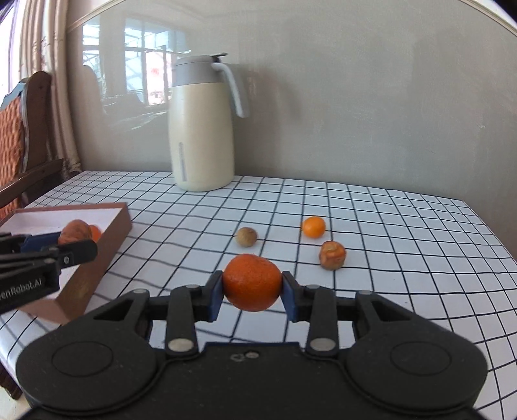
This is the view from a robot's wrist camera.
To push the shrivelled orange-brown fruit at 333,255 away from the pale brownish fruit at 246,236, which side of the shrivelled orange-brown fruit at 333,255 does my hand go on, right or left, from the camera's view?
Left.
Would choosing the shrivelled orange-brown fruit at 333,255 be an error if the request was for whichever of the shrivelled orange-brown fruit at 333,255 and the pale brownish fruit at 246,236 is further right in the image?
No.
